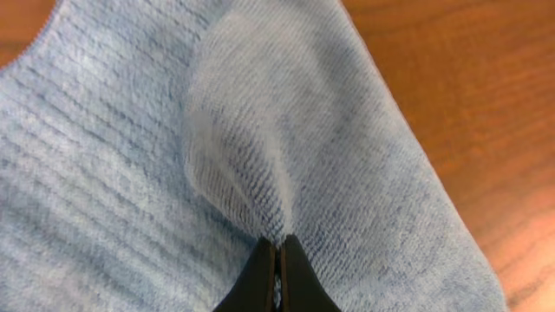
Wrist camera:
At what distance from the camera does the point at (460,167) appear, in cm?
About 15 cm.
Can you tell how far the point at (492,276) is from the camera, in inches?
The point at (492,276) sits about 5 in away.
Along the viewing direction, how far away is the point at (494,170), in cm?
About 15 cm from the camera.
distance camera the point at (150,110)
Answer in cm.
I'd estimate 13 cm.
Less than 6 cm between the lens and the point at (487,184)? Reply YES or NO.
NO
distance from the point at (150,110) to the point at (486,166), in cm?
~17 cm
